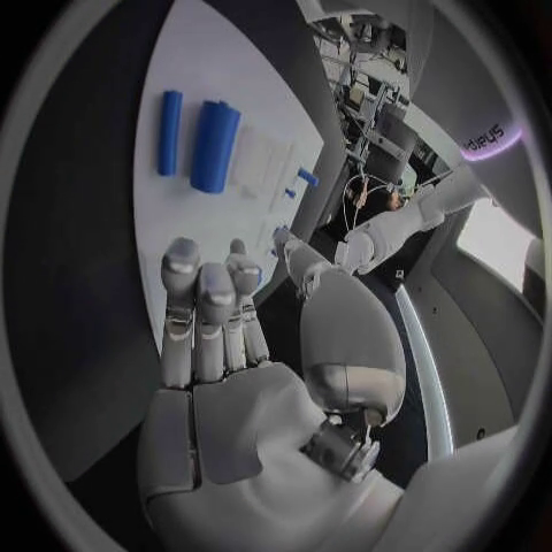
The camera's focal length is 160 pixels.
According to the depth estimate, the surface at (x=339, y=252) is 0.396 meters from the camera.
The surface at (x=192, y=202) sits 0.140 meters from the camera.
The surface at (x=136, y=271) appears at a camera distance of 0.115 meters.
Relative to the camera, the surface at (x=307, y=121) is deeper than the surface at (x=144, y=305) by 0.083 meters.
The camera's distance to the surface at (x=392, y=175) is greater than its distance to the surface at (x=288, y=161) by 0.665 meters.
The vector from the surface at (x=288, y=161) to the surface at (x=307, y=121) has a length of 0.076 meters.
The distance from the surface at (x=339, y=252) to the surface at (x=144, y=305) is 0.425 meters.
